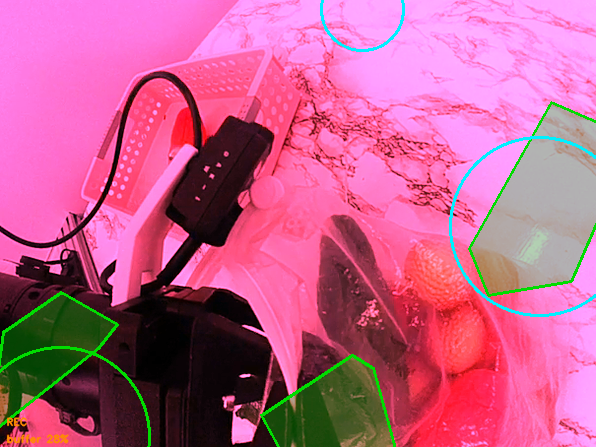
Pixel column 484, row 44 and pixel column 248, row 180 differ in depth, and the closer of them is pixel column 248, row 180.
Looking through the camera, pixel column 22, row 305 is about 4.2 inches away.
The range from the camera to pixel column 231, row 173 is 5.0 inches.
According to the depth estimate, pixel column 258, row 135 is 5.1 inches from the camera.
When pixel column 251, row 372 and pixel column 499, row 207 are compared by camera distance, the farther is pixel column 499, row 207.
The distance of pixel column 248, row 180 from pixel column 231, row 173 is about 0.5 inches.
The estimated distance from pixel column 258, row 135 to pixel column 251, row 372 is 3.4 inches.
